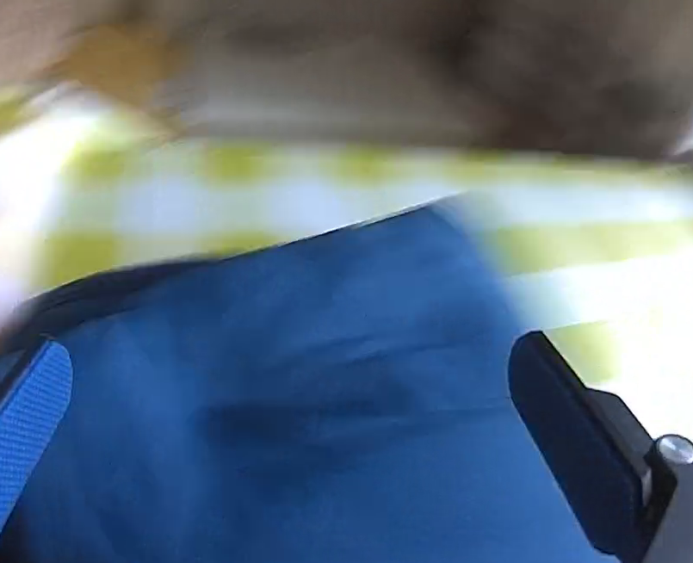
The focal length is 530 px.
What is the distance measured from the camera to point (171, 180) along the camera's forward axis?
39.9 centimetres

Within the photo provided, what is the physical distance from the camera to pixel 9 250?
28.9cm

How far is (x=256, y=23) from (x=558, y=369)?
113.9 cm

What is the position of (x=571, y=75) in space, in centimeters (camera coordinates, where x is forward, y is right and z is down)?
(91.2, 44.8, -38.0)

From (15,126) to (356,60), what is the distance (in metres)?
0.812

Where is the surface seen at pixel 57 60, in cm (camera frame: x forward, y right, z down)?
(73.7, -48.4, -35.9)

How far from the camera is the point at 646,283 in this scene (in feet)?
1.438

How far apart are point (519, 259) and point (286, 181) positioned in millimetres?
204

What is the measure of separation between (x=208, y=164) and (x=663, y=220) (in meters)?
0.492

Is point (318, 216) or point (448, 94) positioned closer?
point (318, 216)

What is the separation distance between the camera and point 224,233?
0.374m

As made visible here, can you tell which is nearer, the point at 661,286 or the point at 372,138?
the point at 661,286

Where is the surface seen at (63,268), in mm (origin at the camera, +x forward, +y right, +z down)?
(316, -186, -4)

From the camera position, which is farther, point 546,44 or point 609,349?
point 546,44

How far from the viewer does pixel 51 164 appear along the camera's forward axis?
0.348 meters

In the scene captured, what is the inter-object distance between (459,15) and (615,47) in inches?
19.34

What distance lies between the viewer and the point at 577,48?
88.4 cm

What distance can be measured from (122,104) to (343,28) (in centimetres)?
59.4

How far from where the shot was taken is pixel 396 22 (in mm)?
1143

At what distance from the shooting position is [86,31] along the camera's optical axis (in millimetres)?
876

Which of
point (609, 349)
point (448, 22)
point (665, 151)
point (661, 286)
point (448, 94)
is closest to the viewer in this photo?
point (609, 349)

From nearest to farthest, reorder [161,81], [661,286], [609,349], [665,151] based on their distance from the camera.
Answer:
1. [609,349]
2. [661,286]
3. [665,151]
4. [161,81]

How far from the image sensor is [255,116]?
30.75 inches
